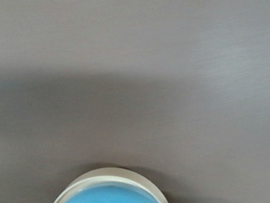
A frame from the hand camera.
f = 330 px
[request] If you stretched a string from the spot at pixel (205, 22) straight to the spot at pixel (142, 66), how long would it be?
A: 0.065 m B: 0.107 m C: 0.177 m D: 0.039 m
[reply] D
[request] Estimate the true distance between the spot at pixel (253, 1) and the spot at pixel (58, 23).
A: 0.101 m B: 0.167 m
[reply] A
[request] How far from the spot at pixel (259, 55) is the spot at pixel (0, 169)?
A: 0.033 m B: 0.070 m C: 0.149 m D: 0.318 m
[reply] C
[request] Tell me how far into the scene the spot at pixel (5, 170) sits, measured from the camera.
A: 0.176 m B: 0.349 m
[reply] A
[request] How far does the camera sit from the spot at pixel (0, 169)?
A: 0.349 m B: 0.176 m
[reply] B
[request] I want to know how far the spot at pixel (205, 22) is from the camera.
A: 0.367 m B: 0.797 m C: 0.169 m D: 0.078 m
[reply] C
